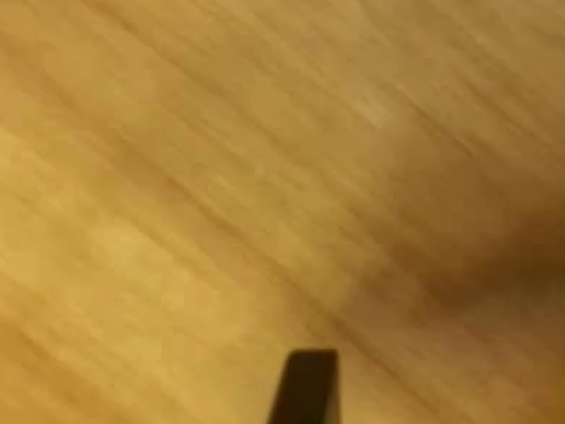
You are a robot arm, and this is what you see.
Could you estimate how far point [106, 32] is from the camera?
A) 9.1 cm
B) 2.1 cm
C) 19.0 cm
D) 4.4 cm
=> C)
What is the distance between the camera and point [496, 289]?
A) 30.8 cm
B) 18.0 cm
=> B)
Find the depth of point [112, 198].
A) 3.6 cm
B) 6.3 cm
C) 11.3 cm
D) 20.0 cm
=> D)
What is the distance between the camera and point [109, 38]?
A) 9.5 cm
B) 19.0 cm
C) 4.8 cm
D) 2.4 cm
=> B)
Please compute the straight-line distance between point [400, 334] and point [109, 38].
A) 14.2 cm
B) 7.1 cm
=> B)
